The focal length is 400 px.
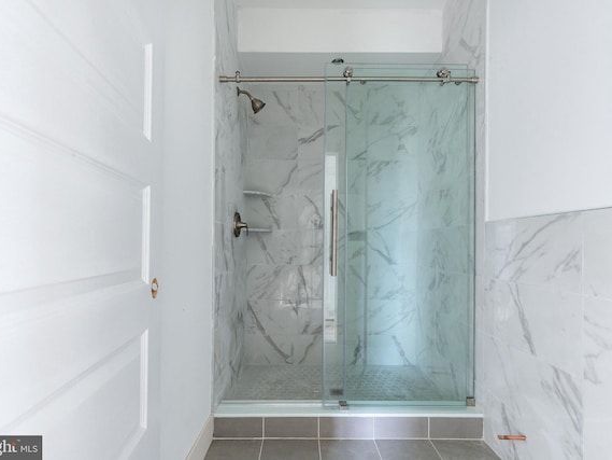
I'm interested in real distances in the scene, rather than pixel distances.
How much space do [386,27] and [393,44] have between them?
0.12m

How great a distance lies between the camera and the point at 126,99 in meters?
0.93

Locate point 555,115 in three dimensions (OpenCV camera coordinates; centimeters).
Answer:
(87, -40, 138)

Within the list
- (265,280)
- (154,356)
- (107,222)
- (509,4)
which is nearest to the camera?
(107,222)

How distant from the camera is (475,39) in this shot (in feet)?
6.62

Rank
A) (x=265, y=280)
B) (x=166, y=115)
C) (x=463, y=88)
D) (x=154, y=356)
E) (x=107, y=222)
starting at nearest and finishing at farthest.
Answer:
1. (x=107, y=222)
2. (x=154, y=356)
3. (x=166, y=115)
4. (x=463, y=88)
5. (x=265, y=280)

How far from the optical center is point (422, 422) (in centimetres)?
194

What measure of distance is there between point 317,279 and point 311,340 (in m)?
0.48

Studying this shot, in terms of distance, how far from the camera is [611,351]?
1.12 metres

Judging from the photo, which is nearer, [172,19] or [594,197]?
[594,197]

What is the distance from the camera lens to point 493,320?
1798 millimetres

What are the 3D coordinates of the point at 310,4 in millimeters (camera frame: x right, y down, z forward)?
(28, -1426, 2519)

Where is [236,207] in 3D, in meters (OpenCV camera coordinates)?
(-0.46, -0.15, 2.60)

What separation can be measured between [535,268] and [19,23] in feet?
5.33

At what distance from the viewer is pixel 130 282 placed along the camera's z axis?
97cm

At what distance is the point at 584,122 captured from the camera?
1.23 m

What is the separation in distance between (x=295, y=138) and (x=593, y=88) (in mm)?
2196

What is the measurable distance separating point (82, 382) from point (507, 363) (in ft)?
5.27

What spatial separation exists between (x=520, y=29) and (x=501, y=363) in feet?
4.60

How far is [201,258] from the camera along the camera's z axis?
1.74 metres

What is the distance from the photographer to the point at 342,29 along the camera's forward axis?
8.47 ft

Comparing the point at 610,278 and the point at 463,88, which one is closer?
the point at 610,278

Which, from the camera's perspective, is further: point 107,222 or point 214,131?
point 214,131
